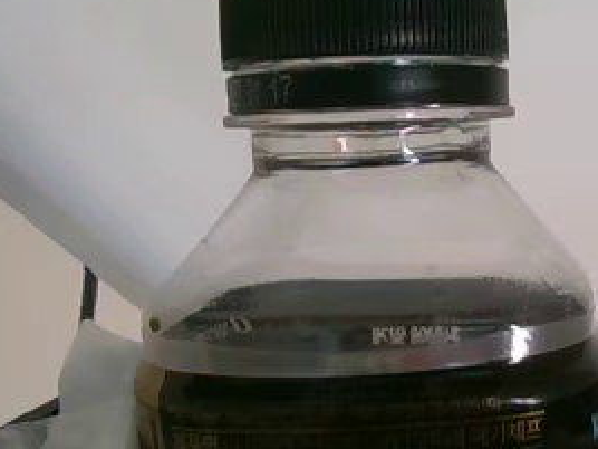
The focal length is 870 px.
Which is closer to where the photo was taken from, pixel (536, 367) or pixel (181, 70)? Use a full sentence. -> Comparing pixel (536, 367) and pixel (181, 70), the smaller distance from the camera belongs to pixel (536, 367).
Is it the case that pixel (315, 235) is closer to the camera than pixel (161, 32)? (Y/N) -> Y.
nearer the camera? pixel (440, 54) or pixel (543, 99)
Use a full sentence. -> Between pixel (440, 54) and pixel (543, 99), the lens is nearest to pixel (440, 54).
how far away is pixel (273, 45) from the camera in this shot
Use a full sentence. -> The distance between the lens and pixel (273, 45) is 10.4 centimeters.
